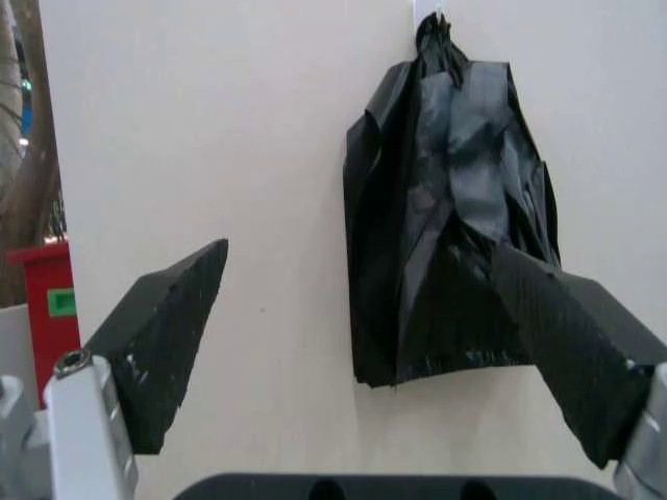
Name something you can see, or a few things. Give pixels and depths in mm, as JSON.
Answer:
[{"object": "bag", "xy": [448, 207], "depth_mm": 434}]

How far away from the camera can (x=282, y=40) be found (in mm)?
503

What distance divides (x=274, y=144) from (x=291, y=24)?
13.5 centimetres

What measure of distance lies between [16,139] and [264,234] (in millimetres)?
721

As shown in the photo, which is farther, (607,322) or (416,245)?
(416,245)

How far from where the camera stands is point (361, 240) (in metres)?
0.494

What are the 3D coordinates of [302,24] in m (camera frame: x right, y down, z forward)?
(-0.044, -0.257, 0.504)

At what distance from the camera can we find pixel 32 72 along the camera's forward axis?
73.3cm

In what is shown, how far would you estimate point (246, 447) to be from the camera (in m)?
0.552

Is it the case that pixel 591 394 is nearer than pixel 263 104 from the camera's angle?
Yes

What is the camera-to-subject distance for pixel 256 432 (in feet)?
1.812

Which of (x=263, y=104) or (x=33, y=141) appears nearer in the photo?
(x=263, y=104)

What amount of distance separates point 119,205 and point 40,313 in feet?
0.995

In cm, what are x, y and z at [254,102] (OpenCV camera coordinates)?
(-11.6, -17.0, 50.7)

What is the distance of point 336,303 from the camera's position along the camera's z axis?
548mm

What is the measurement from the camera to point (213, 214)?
514mm

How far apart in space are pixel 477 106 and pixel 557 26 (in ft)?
0.869

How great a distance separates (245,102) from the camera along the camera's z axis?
505 mm
